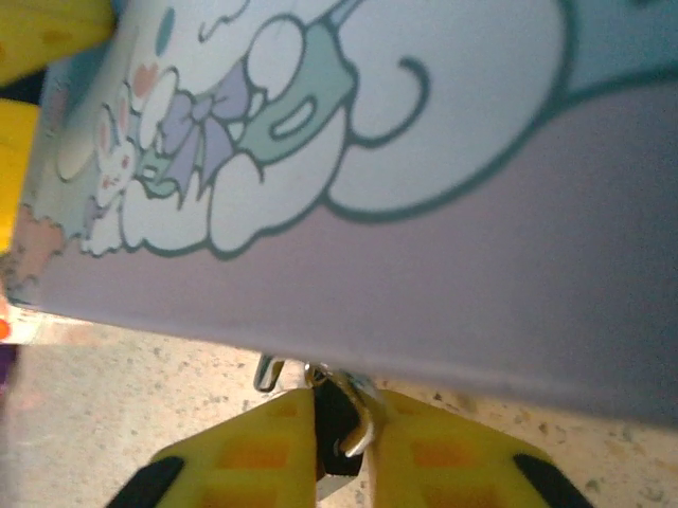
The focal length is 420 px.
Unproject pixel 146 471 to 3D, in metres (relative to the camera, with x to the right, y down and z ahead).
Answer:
(-0.029, 0.032, 0.061)

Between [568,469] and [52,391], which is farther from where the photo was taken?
[52,391]

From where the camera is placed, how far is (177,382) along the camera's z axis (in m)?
0.179

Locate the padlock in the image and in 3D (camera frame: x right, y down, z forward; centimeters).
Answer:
[339,429], at (0.0, 3.5, 8.4)

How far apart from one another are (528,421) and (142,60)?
10.4cm

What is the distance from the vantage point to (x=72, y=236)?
0.087 metres

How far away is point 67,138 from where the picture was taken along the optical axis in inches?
3.76

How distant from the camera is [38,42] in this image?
0.070 m

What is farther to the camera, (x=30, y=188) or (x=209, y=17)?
(x=30, y=188)

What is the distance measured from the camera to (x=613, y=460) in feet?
0.251

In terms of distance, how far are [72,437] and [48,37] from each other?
0.250 meters

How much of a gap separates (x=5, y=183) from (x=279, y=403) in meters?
0.112

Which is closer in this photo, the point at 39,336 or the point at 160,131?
the point at 160,131

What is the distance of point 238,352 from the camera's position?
0.509 ft

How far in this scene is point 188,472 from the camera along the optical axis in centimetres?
6.0

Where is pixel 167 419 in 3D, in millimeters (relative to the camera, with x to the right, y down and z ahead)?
(-75, 70, 179)

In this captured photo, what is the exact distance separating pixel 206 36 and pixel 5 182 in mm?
104

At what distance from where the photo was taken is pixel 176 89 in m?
0.066
